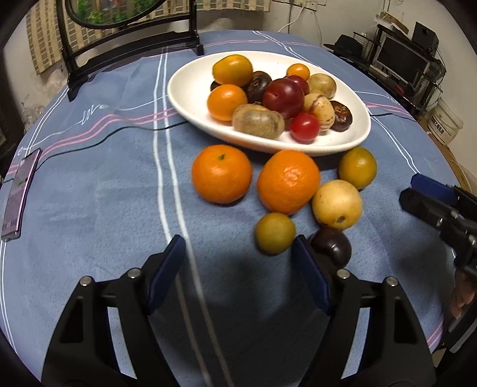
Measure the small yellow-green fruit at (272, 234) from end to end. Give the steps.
Real size ≈ 2.8 cm
Edges: (263, 253), (284, 214)
Size in pixels = sqrt((284 - 263)^2 + (253 - 214)^2) = 44 px
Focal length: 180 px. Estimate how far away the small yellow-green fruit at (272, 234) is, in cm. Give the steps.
Distance = focal length * real size / size in pixels = 180 * 2.8 / 44 = 11.5 cm
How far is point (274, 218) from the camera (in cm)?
10.9
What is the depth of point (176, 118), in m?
0.19
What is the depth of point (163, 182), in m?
0.14
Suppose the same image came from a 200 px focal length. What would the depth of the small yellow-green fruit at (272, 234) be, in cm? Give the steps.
Distance = focal length * real size / size in pixels = 200 * 2.8 / 44 = 12.7 cm
